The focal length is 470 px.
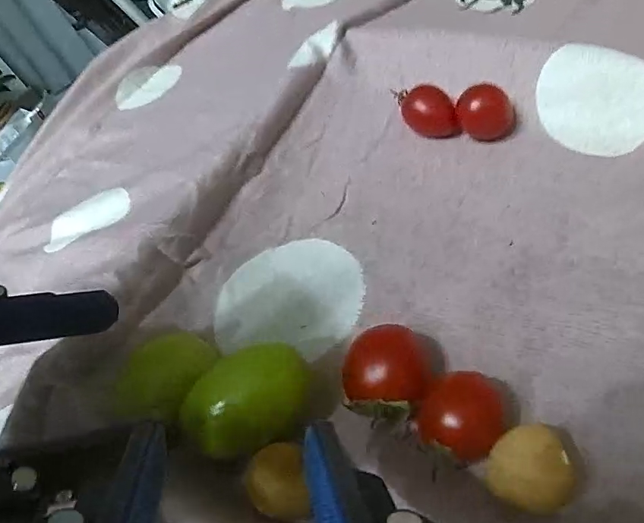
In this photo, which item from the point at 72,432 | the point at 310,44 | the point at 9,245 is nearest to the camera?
the point at 72,432

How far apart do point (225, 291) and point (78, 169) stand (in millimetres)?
229

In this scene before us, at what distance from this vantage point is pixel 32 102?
1921 millimetres

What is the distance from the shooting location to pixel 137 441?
0.322 feet

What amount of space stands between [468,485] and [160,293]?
0.515 ft

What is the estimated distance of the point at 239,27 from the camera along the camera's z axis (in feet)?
1.39

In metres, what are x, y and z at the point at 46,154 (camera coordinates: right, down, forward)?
(-0.256, -0.111, 0.382)

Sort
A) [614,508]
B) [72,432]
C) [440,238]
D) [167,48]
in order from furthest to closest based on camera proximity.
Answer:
[167,48] → [440,238] → [72,432] → [614,508]

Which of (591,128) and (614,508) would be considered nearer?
(614,508)

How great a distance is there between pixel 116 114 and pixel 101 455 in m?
0.36

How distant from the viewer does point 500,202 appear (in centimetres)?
20.2

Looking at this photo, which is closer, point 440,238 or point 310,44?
point 440,238

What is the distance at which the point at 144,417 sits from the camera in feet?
0.49

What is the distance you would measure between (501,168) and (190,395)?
0.575 feet

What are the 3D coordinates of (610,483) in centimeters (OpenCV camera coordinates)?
(9.4, 6.4, 11.4)

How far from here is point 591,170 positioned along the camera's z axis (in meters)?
0.20

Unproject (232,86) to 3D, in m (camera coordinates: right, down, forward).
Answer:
(-0.066, -0.140, 0.348)

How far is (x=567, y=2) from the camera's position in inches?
11.48

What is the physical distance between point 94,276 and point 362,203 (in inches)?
5.35

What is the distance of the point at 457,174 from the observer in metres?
0.22

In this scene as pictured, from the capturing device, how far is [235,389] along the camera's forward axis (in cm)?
14.2

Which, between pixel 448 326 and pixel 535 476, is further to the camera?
pixel 448 326

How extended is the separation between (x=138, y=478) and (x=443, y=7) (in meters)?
0.37
